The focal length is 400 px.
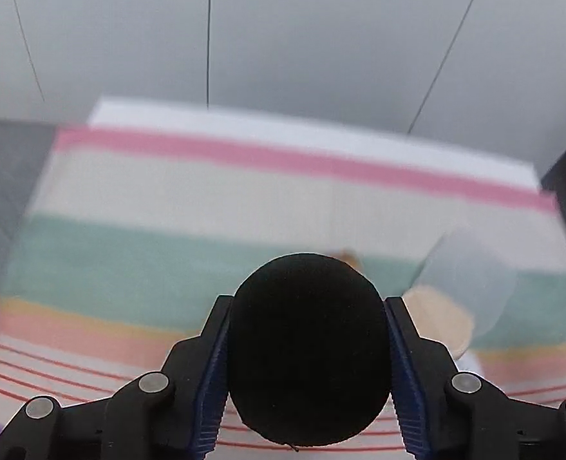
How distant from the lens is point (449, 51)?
0.642m

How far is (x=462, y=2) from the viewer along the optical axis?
550 mm

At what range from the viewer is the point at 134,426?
0.064 metres

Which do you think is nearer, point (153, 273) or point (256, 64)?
point (153, 273)

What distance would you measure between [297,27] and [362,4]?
128 millimetres

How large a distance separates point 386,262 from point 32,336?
305mm

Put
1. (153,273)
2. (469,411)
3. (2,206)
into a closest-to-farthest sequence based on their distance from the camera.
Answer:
1. (469,411)
2. (153,273)
3. (2,206)

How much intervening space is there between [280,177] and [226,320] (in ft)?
0.915

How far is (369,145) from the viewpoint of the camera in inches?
16.16

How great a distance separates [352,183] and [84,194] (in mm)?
257

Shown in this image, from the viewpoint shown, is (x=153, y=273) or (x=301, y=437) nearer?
(x=301, y=437)

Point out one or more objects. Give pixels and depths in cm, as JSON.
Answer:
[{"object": "pale translucent container", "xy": [476, 276], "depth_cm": 34.3}]

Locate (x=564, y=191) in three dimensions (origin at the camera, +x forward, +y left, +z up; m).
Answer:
(1.067, -0.930, 0.118)

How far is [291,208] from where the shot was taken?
1.168 ft

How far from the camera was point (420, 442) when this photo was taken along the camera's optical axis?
6.7cm

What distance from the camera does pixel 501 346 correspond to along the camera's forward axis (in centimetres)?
30.8

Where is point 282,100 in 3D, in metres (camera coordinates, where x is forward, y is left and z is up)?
(0.810, 0.003, 0.273)

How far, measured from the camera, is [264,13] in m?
0.636
